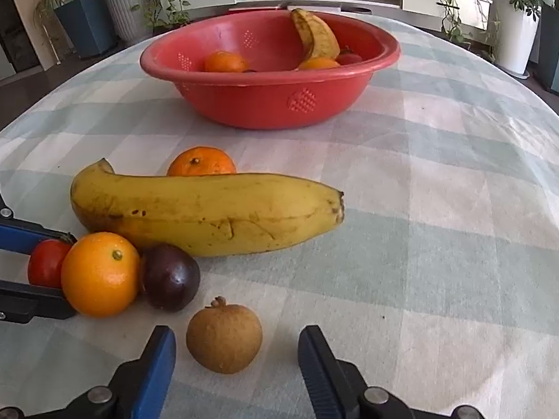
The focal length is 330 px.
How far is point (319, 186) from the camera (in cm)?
12.8
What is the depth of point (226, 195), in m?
0.127
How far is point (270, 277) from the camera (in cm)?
14.6
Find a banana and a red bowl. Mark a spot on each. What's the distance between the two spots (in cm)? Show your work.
Banana: pixel (211, 214), depth: about 12.5 cm
Red bowl: pixel (279, 96), depth: about 16.8 cm
Offset in the image plane: about 8.0 cm
Depth offset = 16.8 - 12.5 = 4.3 cm
Distance = sqrt(offset in the image plane^2 + depth offset^2) = sqrt(8.0^2 + 4.3^2) = 9.1 cm
